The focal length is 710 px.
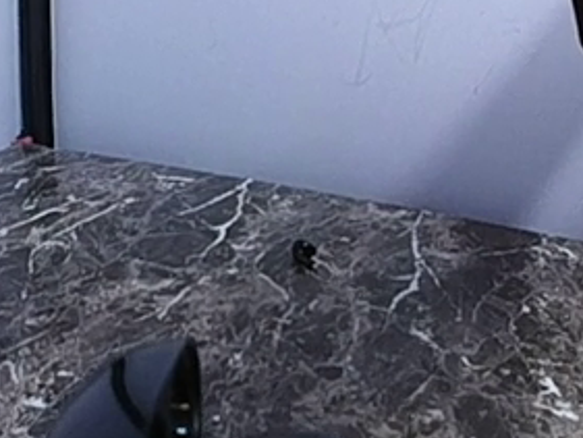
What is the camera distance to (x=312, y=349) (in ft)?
1.417

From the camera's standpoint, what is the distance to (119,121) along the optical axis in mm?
829

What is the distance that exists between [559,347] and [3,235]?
436 mm

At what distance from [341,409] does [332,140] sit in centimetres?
41.8

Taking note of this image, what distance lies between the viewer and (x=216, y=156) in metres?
0.803

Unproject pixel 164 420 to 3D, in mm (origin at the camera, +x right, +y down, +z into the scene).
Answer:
(-15, 24, 82)

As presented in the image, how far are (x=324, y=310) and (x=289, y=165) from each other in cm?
32.3

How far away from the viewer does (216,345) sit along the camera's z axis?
16.86 inches

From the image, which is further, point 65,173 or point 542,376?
point 65,173

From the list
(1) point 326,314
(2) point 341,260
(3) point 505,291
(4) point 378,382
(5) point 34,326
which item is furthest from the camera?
(2) point 341,260

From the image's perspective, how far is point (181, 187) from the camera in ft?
2.233

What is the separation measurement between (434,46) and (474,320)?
31.7 centimetres

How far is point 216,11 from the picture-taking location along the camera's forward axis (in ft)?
2.440

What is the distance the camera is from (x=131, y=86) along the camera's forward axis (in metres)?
0.809

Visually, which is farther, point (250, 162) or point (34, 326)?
point (250, 162)

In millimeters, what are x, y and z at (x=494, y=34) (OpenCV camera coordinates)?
(197, -180, 658)

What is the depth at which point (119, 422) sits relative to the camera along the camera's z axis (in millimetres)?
77

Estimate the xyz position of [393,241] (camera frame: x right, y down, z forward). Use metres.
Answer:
(0.085, 0.019, 0.592)

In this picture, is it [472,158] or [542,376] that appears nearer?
[542,376]

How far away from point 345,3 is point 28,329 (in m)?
0.451

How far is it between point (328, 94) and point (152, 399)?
0.673 meters

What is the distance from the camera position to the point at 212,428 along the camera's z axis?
356mm

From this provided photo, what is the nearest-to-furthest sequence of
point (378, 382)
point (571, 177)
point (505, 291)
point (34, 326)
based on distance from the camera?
point (378, 382) → point (34, 326) → point (505, 291) → point (571, 177)
